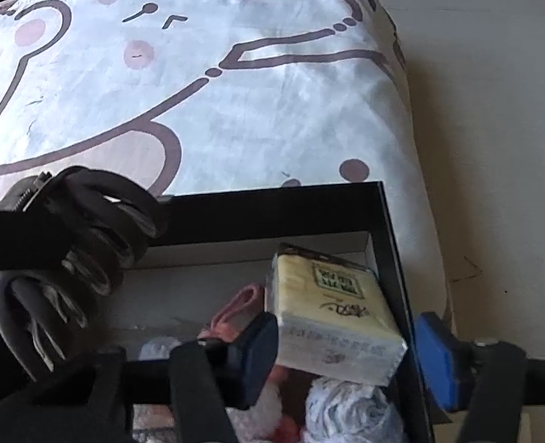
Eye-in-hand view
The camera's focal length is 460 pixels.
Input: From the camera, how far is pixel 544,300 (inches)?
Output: 16.3
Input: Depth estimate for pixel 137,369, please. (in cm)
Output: 9.1
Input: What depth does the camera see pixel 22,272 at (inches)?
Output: 5.7
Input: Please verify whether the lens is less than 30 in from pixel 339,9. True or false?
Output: true
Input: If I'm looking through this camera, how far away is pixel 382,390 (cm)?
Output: 18.6
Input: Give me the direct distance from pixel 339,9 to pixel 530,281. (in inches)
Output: 13.3
